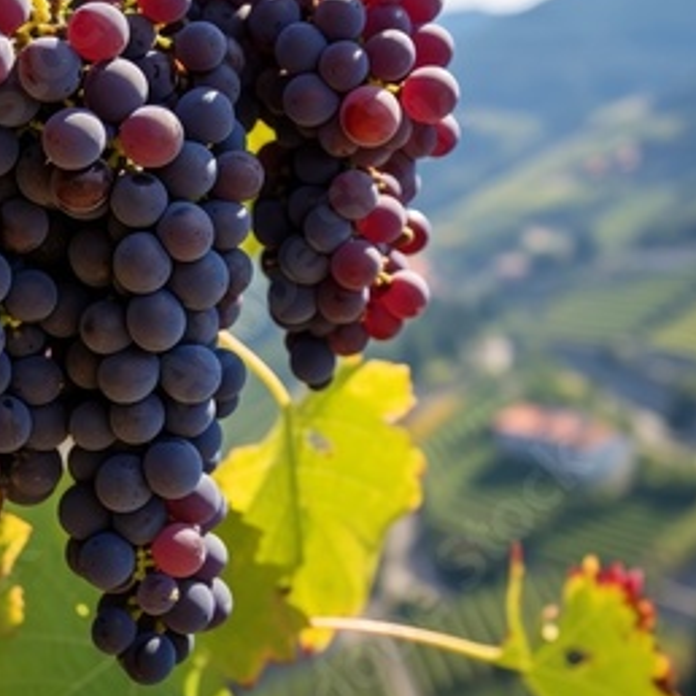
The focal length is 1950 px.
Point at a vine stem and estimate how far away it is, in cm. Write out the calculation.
Pixel: (411, 638)
Edge pixels: (314, 616), (500, 654)
Apparent size = sqrt((500 - 314)**2 + (654 - 616)**2) = 190 px
True size ~ 6.2 cm
Depth = focal length * true size / apparent size = 1950 * 6.2 / 190 = 63.6 cm
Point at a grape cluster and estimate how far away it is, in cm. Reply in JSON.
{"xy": [149, 217], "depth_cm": 60.1}
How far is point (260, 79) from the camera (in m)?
0.610
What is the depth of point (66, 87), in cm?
60.1
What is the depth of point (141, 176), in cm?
60.2
